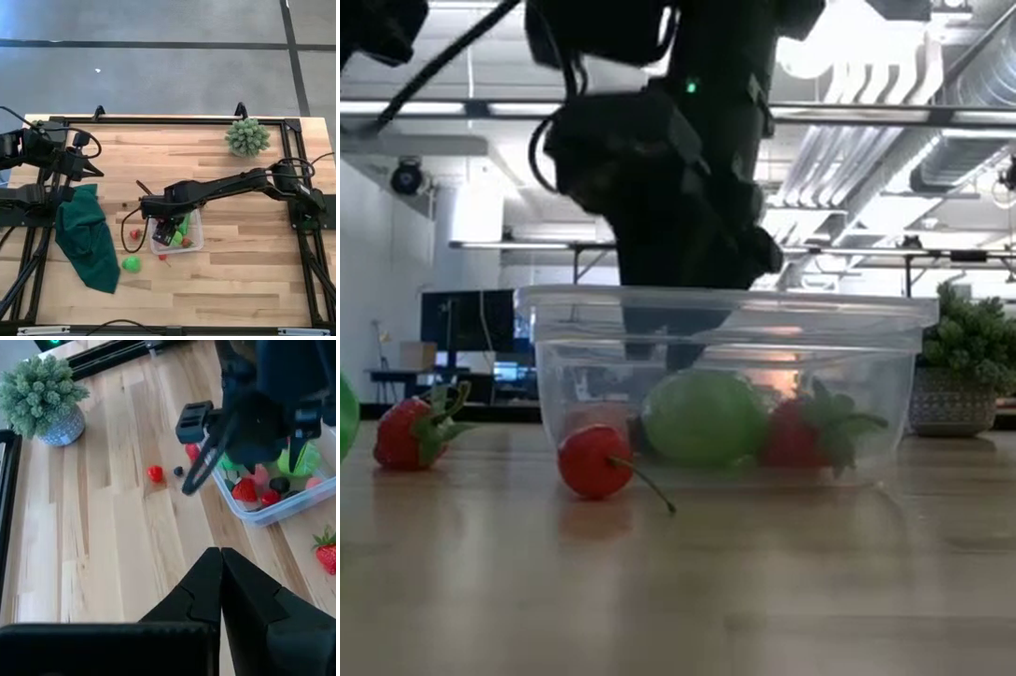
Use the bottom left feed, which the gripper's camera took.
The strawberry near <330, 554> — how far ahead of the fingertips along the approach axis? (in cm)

19.8 centimetres

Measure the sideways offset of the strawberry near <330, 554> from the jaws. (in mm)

Right by 135 millimetres

